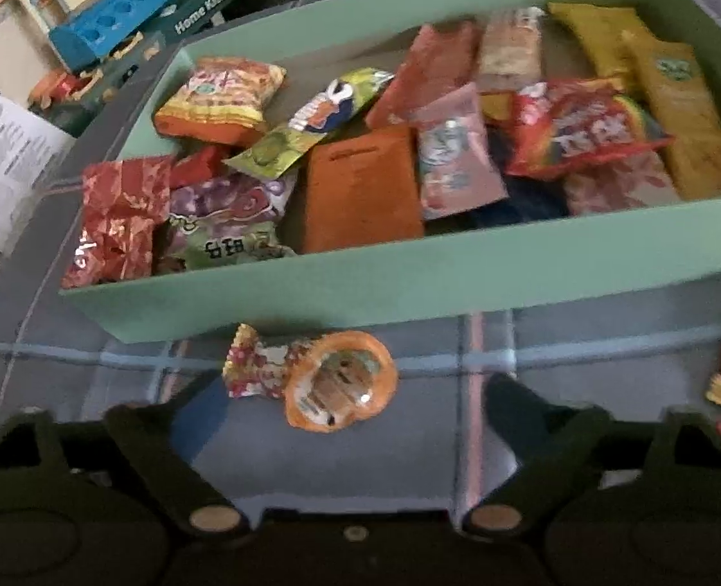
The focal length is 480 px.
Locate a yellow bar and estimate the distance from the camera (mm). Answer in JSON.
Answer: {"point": [679, 121], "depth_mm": 198}
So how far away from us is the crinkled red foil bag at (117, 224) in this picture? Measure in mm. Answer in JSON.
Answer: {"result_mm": 223}
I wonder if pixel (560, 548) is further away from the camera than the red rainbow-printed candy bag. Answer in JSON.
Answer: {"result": false}
